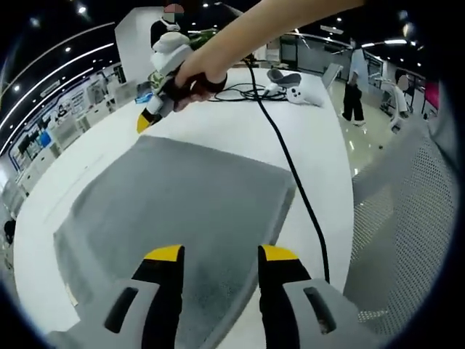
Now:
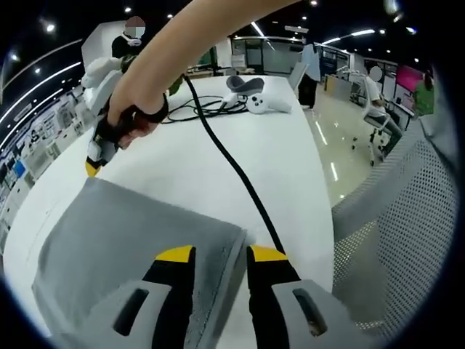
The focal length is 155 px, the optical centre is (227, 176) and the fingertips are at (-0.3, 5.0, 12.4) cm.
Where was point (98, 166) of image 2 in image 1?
[152, 120]
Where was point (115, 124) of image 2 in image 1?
[181, 86]
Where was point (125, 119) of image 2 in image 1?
[188, 84]
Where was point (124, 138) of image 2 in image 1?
[185, 99]
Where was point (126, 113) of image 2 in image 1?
[191, 80]
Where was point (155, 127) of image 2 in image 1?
[210, 97]
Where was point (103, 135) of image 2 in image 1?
[167, 92]
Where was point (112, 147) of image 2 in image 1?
[172, 104]
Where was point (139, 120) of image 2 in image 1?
[199, 88]
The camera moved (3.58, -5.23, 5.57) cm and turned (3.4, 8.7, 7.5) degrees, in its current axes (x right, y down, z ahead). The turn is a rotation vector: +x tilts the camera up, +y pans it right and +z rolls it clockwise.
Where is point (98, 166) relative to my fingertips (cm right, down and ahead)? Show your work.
In image 1: (152, 120)
Lens distortion: too large to triangulate
Depth: about 18.7 cm
Right of the camera: about -21.2 cm
Down from the camera: about -1.8 cm
Offset = (right, down, depth) - fingertips = (-21.2, -1.8, 18.7) - (-0.3, 5.0, 12.4) = (-20.9, -6.8, 6.3) cm
Between the fingers? no
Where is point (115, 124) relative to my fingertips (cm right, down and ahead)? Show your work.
In image 1: (181, 86)
Lens distortion: too large to triangulate
Depth: about 15.9 cm
Right of the camera: about -15.1 cm
Down from the camera: about -7.0 cm
Offset = (right, down, depth) - fingertips = (-15.1, -7.0, 15.9) - (-0.3, 5.0, 12.4) = (-14.8, -12.0, 3.5) cm
Between the fingers? no
